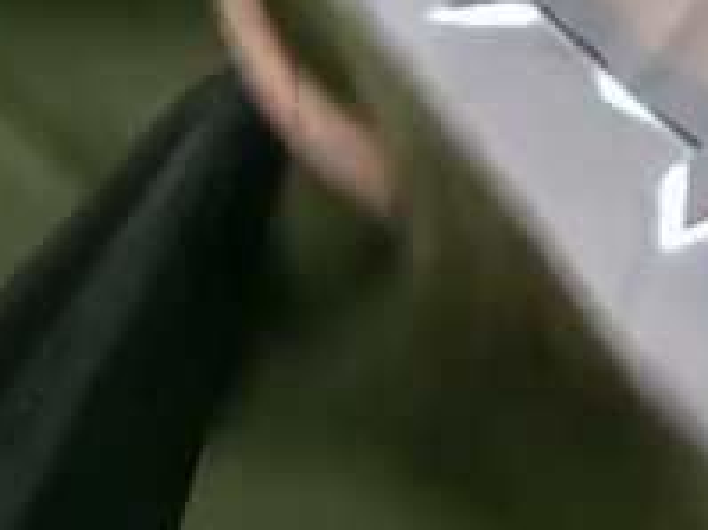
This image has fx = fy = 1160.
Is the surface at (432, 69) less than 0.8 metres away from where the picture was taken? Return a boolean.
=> False
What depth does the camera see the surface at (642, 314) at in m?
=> Maybe 1.37 metres.
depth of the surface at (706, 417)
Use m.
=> Its depth is about 1.31 metres.
